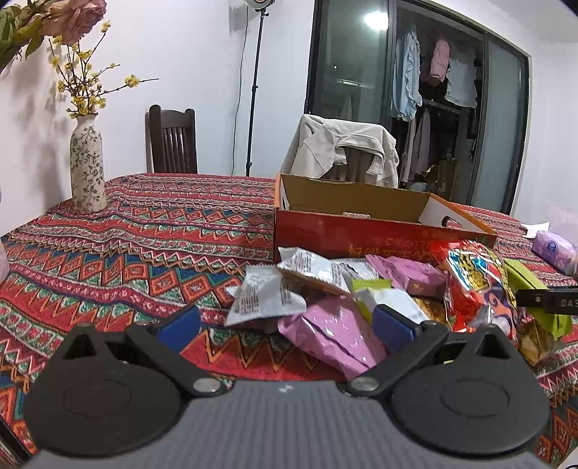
Input: Work out how far the point at (x=153, y=79) is from the camera's viewpoint.
A: 5.4 ft
B: 0.5 ft
C: 1.1 ft
D: 2.5 ft
Output: D
Input: Camera distance of the point at (x=178, y=371)?
A: 0.4 ft
B: 0.2 ft
Output: B
Input: what depth is the point at (x=330, y=219) at
A: 0.6 ft
B: 0.2 ft
C: 0.3 ft
D: 1.0 ft
Output: D
Input: From where the camera sits, does the point at (x=477, y=104) lie nearer than the point at (x=309, y=36)?
A: No
B: Yes
Output: A
Input: Find the distance between the point at (x=246, y=29) and the camera.
A: 9.7 ft
B: 4.8 ft
Output: B
Input: How far from the camera would you say the point at (x=253, y=121) is?
A: 5.8 ft
B: 11.5 ft
Output: A
